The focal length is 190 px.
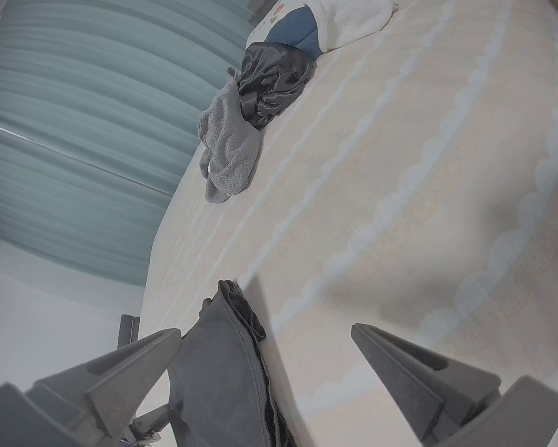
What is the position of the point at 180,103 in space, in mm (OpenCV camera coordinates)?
(-696, -892, 1132)

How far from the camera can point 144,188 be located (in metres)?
1.410

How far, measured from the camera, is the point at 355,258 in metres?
0.132

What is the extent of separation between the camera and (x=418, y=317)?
0.087 meters

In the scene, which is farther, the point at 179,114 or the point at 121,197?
the point at 121,197

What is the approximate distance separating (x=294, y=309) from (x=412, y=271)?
0.324 ft

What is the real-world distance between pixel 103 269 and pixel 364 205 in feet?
9.266

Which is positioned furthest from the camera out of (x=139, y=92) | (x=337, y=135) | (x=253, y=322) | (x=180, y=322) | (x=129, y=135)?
(x=129, y=135)

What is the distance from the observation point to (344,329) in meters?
0.117

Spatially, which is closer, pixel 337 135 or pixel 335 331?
pixel 335 331

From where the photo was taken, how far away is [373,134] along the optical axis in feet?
0.504

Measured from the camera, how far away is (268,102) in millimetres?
302

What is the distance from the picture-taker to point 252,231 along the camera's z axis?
24.7 centimetres

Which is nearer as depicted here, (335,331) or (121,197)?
(335,331)

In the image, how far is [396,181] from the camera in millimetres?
126

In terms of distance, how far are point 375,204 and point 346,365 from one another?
0.116 m

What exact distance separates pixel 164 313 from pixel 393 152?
2.113 feet

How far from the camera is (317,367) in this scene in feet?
0.383

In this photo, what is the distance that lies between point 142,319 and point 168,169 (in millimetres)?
1178

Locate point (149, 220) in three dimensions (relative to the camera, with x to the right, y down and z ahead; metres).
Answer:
(-1.284, -0.046, 1.613)

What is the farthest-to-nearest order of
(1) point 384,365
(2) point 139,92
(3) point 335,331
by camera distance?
(2) point 139,92 → (3) point 335,331 → (1) point 384,365

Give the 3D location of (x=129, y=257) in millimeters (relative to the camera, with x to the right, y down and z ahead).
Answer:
(-1762, 373, 1776)

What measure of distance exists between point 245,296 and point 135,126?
5.232ft
